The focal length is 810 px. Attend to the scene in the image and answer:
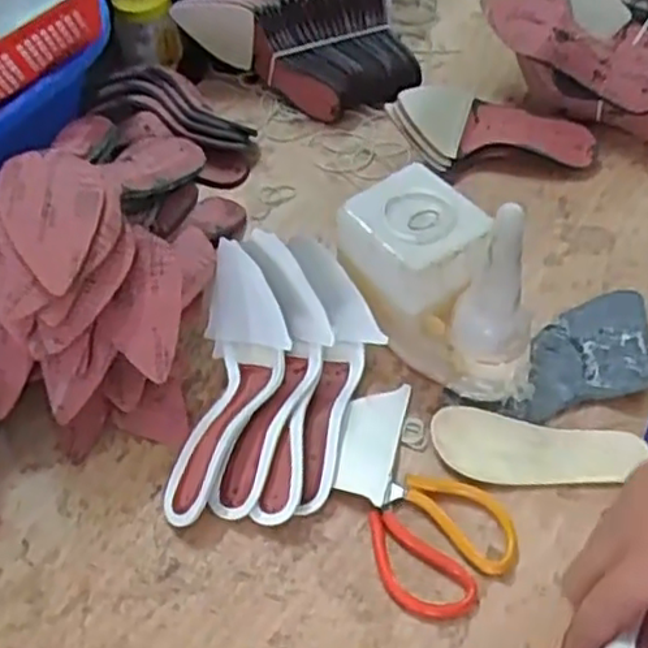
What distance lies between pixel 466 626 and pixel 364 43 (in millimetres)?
697

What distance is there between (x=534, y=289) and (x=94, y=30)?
0.511 metres

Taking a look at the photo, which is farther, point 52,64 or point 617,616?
point 52,64

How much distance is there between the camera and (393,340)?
76.8cm

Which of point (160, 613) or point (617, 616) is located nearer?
point (617, 616)

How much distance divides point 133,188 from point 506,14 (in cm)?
49.1

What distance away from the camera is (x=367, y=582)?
646 mm

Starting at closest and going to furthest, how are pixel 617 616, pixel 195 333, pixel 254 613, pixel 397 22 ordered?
pixel 617 616 < pixel 254 613 < pixel 195 333 < pixel 397 22

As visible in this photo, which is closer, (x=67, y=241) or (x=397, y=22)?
(x=67, y=241)

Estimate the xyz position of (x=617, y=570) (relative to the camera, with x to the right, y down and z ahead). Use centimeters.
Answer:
(13.1, 11.0, 36.1)

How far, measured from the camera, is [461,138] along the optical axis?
36.59 inches

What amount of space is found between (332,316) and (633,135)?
47.0 centimetres

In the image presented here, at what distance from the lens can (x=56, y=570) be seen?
65.6cm

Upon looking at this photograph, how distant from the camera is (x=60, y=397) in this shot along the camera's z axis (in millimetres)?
682

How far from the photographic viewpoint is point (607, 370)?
0.742 meters

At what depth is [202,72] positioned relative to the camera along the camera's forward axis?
106.4cm

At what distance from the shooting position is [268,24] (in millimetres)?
995

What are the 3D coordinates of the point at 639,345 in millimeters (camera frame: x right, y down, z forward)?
(288, 20, 747)

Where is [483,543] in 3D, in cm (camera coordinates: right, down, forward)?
(13.0, 17.9, 66.2)

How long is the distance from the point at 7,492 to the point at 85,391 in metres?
0.126

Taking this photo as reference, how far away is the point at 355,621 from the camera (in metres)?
0.625

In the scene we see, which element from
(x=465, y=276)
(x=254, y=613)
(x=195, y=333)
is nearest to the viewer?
(x=254, y=613)

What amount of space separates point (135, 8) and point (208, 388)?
1.638ft
